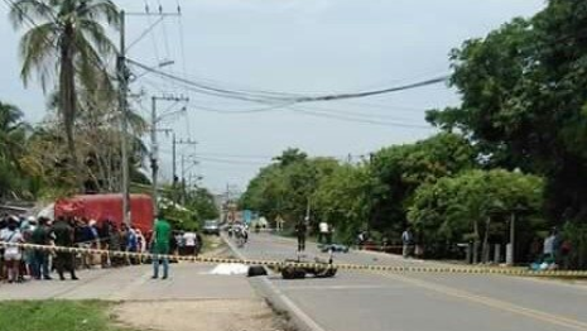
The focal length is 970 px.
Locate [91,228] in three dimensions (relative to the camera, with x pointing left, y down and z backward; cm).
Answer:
(669, 207, -3215)

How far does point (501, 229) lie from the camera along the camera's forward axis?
4327cm

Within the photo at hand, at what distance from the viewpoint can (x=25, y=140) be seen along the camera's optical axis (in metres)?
61.1

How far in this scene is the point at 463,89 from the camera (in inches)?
1696

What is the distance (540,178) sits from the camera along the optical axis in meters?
41.7

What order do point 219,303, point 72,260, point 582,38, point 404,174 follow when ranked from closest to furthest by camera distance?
point 219,303 → point 72,260 → point 582,38 → point 404,174

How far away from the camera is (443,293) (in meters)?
20.5

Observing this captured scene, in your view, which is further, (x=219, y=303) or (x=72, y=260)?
(x=72, y=260)

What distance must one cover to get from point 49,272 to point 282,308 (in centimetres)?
1224

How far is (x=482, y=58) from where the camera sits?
42.9 meters

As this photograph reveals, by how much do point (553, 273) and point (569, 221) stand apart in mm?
8416

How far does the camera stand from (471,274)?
30166 mm

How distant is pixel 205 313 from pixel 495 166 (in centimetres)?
3528

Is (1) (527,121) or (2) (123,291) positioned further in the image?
(1) (527,121)

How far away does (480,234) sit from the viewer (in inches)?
1769

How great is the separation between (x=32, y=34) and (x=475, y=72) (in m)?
19.2

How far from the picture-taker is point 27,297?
18.9 metres

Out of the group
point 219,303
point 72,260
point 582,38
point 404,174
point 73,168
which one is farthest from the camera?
point 404,174

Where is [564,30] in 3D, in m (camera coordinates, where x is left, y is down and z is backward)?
(-9.02, -4.47, -32.35)

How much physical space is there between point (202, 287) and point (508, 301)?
7217mm

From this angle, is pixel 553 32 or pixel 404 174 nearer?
pixel 553 32

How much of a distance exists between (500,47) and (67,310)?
30.3 m

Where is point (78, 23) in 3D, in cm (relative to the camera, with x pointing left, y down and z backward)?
(953, -630, -4292)
